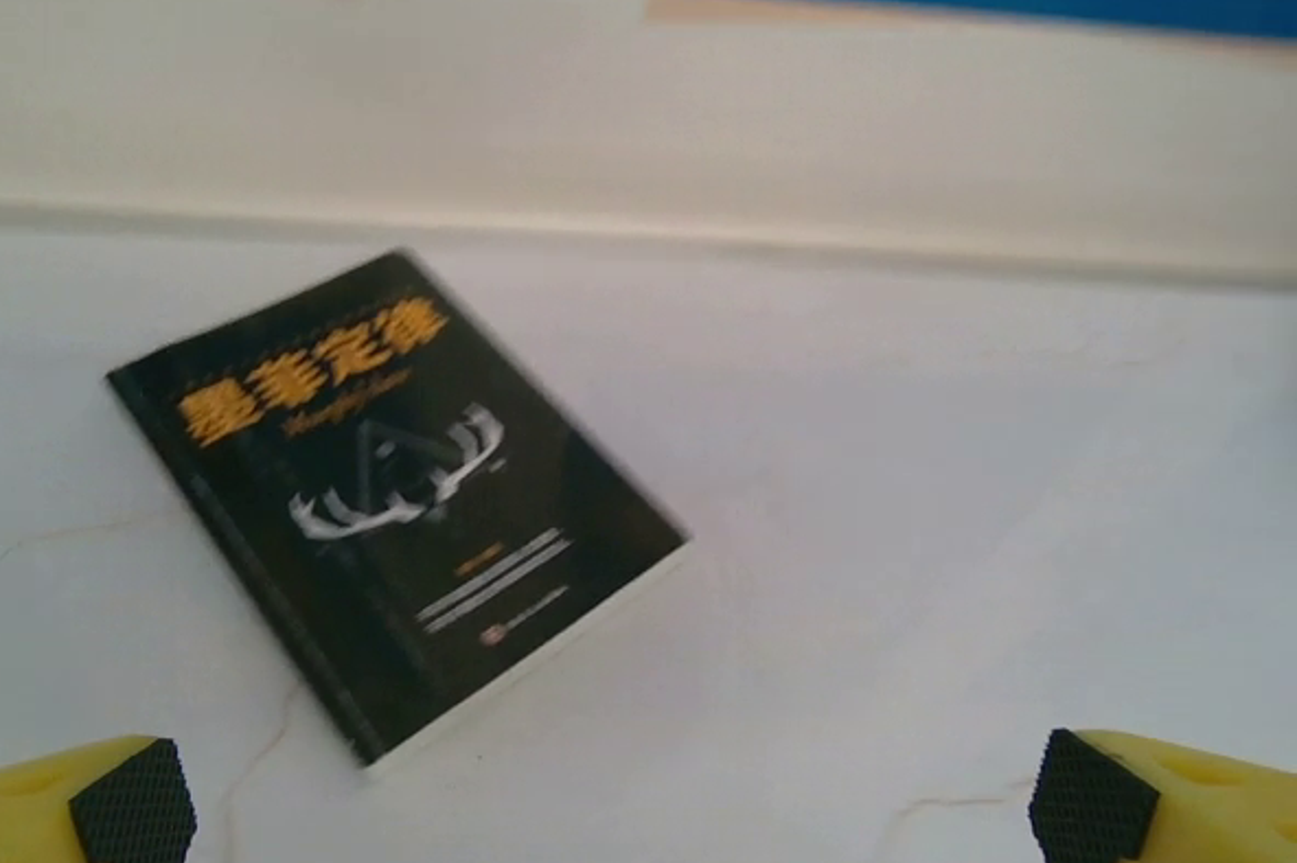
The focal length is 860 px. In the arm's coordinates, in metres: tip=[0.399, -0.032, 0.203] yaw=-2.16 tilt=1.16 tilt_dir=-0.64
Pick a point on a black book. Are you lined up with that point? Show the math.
Black book: pixel (399, 491)
Where the gripper would land if it went straight down: below the image
Error right in the image ≈ -0.062 m
Error up in the image ≈ 0.173 m
Image right, in the arm's axes = (cos(yaw), sin(yaw)) = (cos(-2.16), sin(-2.16)) = (-0.556, -0.831)
Image up, in the arm's axes = (-sin(yaw), cos(yaw)) = (0.831, -0.556)
Move = error right × image right + error up × image up = -0.062 × (-0.556, -0.831) + 0.173 × (0.831, -0.556) = (0.178, -0.045) m
Goal = tip + move = (0.399, -0.032) + (0.178, -0.045) = (0.577, -0.077) m
Distance to move = √(0.178² + (-0.045)²) = 0.184 m
Lined up (within 0.02 m)? 0.184 ≥ 0.02, so no
